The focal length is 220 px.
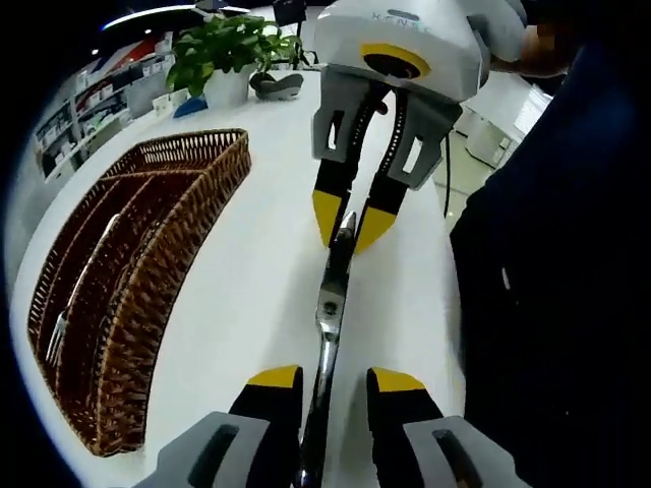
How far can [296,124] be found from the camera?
35.1 cm

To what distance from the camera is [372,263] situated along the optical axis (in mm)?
187

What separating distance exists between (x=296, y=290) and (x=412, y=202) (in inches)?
7.13

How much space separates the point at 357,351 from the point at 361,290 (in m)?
0.049

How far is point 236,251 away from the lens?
0.566 feet

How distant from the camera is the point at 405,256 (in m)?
0.197

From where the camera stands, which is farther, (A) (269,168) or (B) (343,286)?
(A) (269,168)

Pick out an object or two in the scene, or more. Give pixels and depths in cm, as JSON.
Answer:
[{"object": "utensil", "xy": [328, 315], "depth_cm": 14.4}]

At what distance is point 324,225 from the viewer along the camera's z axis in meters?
0.157

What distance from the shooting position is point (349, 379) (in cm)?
12.9

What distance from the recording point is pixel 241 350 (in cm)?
12.8

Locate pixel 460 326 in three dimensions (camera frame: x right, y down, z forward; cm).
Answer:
(11.0, 5.8, 16.3)

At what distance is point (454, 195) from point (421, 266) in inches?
75.47

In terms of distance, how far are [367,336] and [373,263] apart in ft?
0.214

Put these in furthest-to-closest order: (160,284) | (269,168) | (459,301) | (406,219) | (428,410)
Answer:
(269,168)
(406,219)
(459,301)
(160,284)
(428,410)

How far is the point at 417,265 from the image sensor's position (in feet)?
0.635

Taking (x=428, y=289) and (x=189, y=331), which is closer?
(x=189, y=331)

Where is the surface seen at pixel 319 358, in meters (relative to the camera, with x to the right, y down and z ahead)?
(-0.012, 0.065, 0.134)
